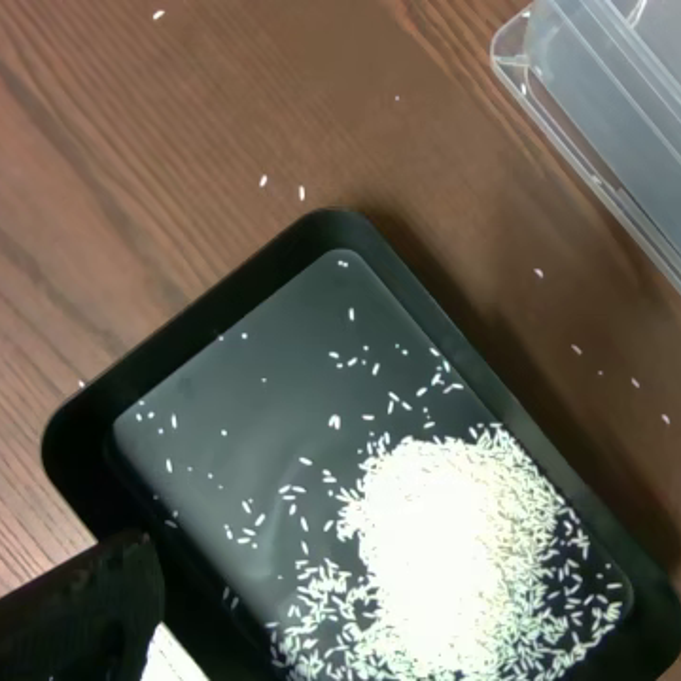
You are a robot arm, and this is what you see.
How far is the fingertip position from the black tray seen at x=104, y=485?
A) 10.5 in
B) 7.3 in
A
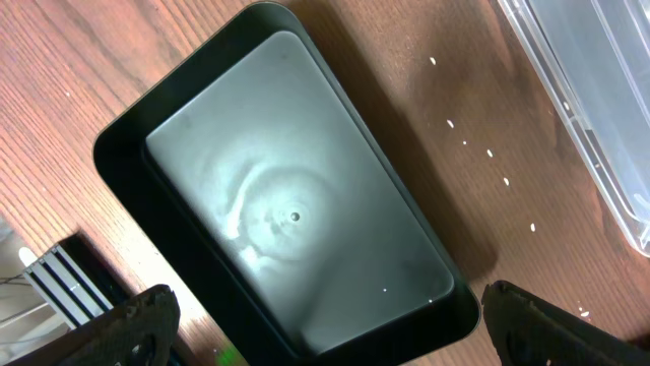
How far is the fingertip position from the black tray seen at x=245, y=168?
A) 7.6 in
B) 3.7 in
A
